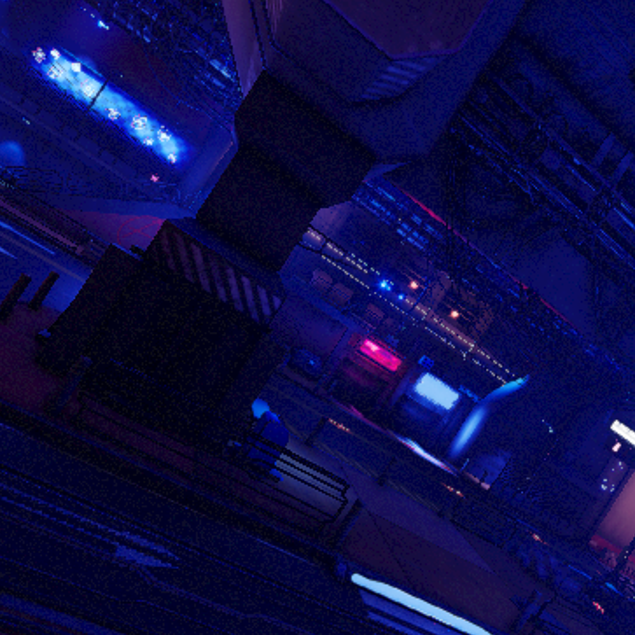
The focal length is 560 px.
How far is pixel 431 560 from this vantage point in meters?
13.5

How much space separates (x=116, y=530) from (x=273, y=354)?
5377 millimetres

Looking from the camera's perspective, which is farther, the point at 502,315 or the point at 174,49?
the point at 502,315

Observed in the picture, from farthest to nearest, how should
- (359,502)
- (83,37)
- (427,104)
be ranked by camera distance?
(83,37) → (427,104) → (359,502)

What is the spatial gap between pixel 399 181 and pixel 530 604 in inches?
474

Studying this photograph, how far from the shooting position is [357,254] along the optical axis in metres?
43.6

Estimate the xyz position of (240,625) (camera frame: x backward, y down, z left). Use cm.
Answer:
(-711, 397, 94)

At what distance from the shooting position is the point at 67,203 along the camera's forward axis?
34342 mm

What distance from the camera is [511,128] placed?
13.4m

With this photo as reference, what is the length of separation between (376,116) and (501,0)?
400 cm

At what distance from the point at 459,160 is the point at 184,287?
904cm

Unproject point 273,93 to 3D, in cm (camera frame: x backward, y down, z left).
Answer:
(-1247, -466, 79)

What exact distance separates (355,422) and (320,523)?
19624mm

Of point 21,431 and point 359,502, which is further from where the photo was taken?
point 359,502

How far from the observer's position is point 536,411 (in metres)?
39.2

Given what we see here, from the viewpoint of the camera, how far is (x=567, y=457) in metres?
37.4

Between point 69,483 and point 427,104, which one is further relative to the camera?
point 427,104

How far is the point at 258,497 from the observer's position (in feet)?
36.6

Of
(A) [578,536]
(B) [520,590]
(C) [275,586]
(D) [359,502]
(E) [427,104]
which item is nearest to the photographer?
(C) [275,586]

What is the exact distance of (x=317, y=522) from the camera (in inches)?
460

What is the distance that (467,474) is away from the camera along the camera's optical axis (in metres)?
37.3

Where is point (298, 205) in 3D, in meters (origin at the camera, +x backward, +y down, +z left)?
(-13.28, -2.51, 0.32)

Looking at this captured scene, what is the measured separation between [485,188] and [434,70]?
5907 millimetres
